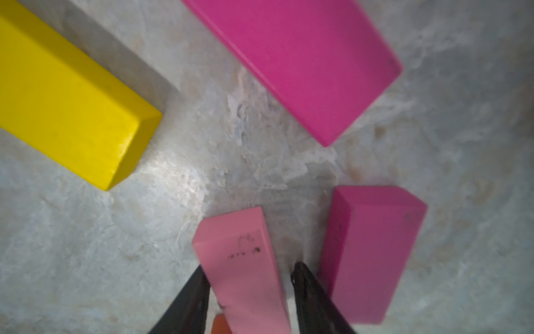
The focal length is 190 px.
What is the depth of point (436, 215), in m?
0.087
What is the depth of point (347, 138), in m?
0.074
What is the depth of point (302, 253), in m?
0.092
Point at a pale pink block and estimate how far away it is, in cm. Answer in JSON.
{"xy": [237, 240], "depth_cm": 7.1}
